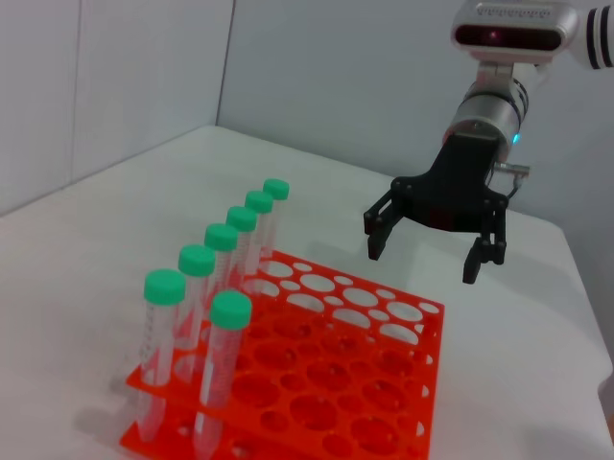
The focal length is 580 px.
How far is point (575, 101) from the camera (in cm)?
83.9
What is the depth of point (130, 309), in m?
0.470
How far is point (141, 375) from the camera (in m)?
0.320
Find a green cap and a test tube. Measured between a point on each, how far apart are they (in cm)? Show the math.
Green cap: pixel (231, 307), depth ≈ 29.1 cm
Test tube: pixel (165, 285), depth ≈ 29.6 cm
Gap across the image ≈ 3.6 cm
Depth gap = 29.6 - 29.1 = 0.5 cm
Distance = √(gap across the image² + depth gap²) = √(3.6² + 0.5²) = 3.6 cm
